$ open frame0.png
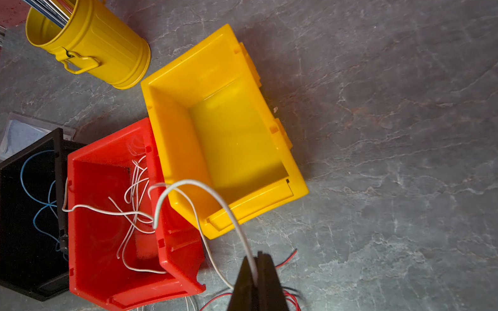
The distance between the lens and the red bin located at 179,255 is 8.5 inches.
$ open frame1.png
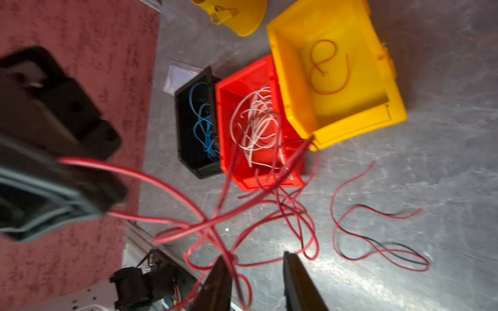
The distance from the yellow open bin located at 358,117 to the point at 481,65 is 5.1 inches.
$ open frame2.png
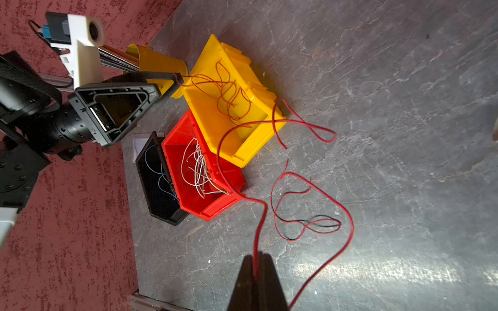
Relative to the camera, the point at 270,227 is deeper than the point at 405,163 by 5.2 inches.
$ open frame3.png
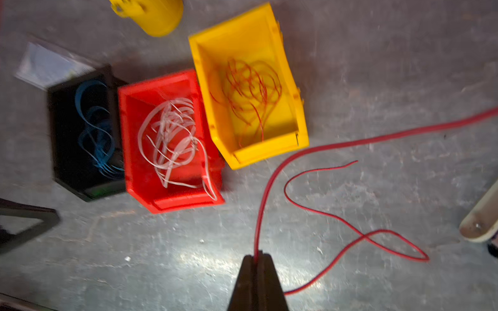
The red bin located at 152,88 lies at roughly 12.1 inches from the camera.
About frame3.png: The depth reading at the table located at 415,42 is 11.9 inches.
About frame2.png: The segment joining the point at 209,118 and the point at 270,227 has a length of 8.5 inches.
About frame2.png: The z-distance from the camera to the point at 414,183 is 9.9 inches.
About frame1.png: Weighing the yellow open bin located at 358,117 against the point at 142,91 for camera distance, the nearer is the yellow open bin located at 358,117.
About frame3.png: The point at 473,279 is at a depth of 11.0 inches.
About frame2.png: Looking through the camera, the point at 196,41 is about 19.7 inches away.
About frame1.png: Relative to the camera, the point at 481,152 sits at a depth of 8.5 inches.
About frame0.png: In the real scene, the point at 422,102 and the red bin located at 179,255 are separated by 11.5 inches, point to point.
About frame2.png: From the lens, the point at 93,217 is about 29.9 inches away.
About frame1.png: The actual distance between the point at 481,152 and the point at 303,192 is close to 8.2 inches.
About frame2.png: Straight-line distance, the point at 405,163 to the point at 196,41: 18.9 inches.
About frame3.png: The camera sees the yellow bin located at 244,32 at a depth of 11.7 inches.
